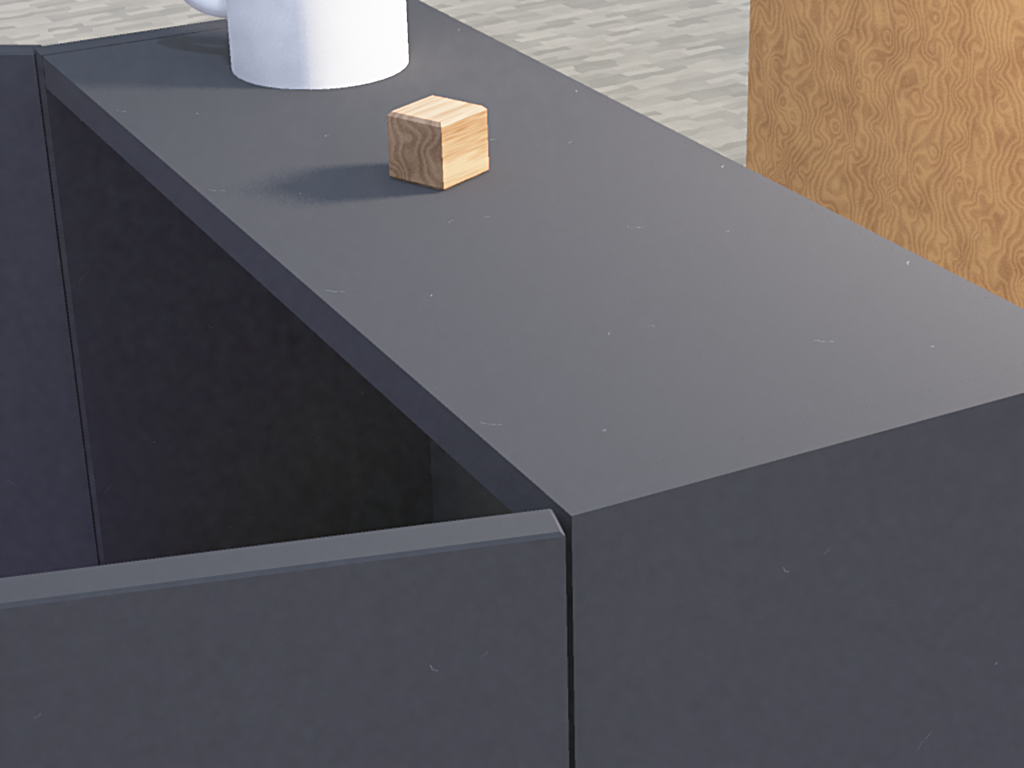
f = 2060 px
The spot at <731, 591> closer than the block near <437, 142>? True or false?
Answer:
true
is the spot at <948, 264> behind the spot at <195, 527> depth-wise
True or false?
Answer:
true
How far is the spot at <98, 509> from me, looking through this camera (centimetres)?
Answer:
100.7 centimetres
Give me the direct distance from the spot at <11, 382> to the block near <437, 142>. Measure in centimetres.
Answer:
34.5 centimetres
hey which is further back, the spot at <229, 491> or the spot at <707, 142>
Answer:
the spot at <707, 142>
